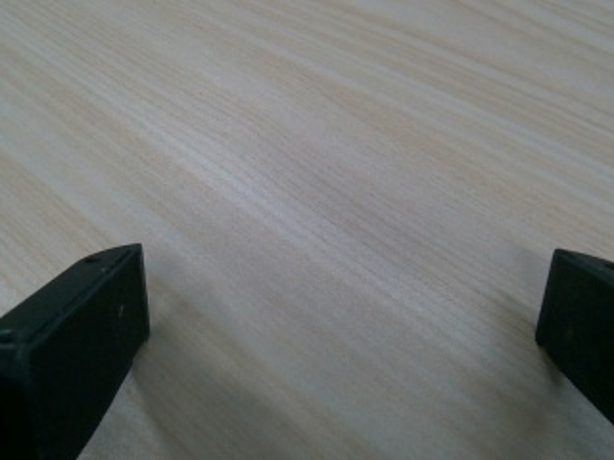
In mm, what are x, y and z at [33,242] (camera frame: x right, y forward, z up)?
(-71, 107, -3)

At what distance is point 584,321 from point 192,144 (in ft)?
0.34

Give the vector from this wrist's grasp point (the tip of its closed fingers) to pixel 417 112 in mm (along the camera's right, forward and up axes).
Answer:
(27, 17, 43)

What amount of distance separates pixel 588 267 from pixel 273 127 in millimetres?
88

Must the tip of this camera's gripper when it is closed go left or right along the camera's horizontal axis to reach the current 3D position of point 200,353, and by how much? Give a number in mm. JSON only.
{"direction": "left", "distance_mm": 31}

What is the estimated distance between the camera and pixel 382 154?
0.400ft

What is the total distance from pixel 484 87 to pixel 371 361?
96 millimetres

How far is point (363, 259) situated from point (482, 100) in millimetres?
69

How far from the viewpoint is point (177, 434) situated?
0.09m

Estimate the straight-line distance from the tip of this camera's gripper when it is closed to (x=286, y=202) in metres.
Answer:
0.02

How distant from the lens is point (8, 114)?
128mm

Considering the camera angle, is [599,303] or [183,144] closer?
[599,303]

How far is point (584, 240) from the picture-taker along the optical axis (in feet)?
0.36

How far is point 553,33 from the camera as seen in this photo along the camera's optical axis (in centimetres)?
14.7

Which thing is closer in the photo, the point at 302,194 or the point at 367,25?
the point at 302,194

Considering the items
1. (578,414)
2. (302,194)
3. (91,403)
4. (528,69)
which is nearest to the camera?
(91,403)

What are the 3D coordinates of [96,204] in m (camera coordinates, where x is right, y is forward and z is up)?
(-0.057, 0.113, 0.007)

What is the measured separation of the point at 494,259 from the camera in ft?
0.35

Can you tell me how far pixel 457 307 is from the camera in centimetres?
10.1

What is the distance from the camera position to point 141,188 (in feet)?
0.38

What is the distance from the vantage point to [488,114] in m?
0.13

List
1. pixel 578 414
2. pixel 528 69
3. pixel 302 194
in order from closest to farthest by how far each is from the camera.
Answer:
pixel 578 414, pixel 302 194, pixel 528 69

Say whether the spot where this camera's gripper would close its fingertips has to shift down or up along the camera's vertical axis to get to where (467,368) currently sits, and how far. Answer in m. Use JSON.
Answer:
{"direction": "down", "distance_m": 0.025}

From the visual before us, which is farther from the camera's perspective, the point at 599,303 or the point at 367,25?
the point at 367,25

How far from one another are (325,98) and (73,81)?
0.270 ft

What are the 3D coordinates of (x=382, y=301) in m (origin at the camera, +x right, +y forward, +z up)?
(0.018, 0.101, -0.017)

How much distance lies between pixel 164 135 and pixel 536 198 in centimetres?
10.8
